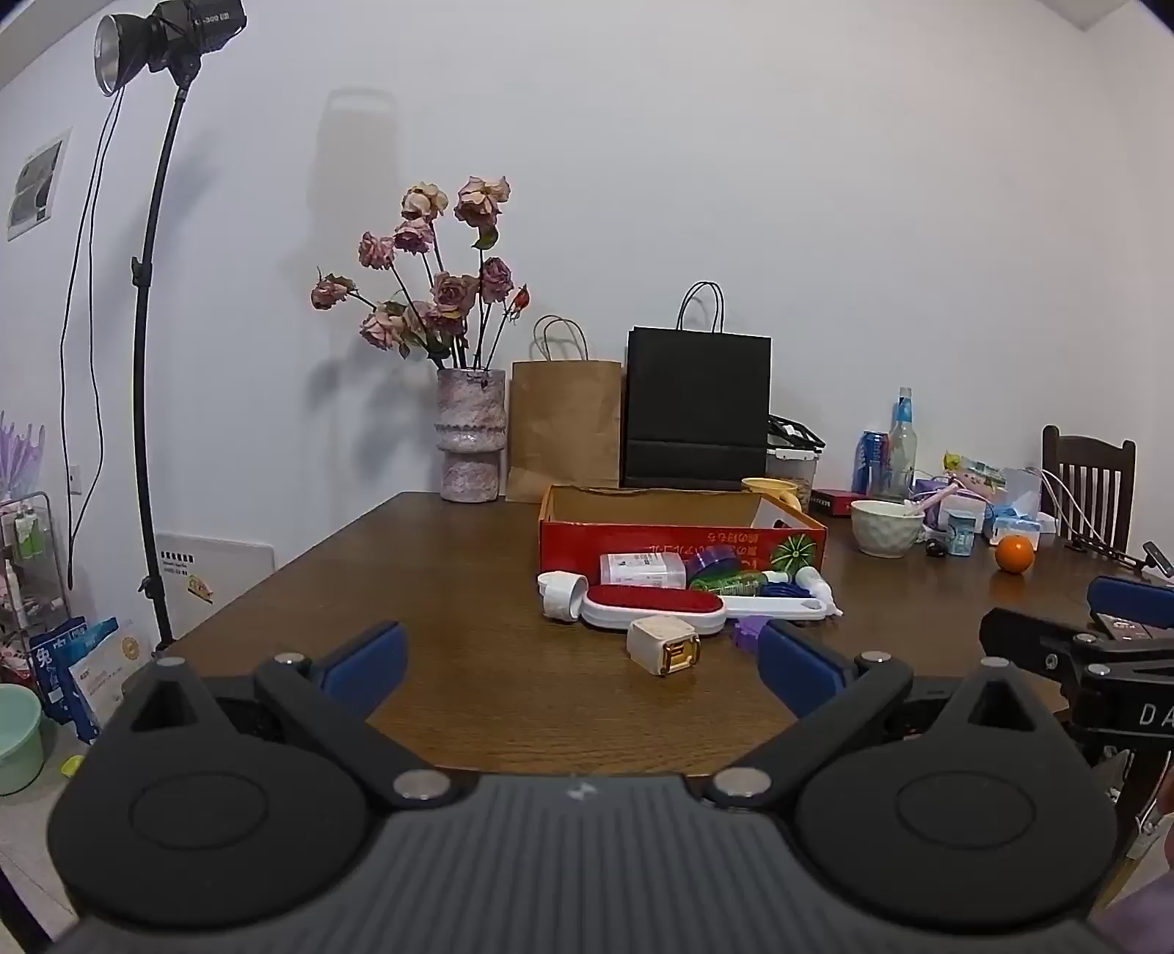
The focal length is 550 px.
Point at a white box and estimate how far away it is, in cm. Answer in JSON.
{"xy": [641, 568], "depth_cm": 53.2}
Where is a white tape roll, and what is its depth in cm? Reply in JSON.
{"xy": [562, 592], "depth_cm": 48.1}
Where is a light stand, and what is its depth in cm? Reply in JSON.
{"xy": [139, 367], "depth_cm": 70.8}
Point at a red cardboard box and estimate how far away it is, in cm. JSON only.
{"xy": [681, 541], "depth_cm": 58.6}
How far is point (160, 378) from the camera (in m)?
1.043
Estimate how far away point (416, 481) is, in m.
1.086
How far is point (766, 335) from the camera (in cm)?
101.7
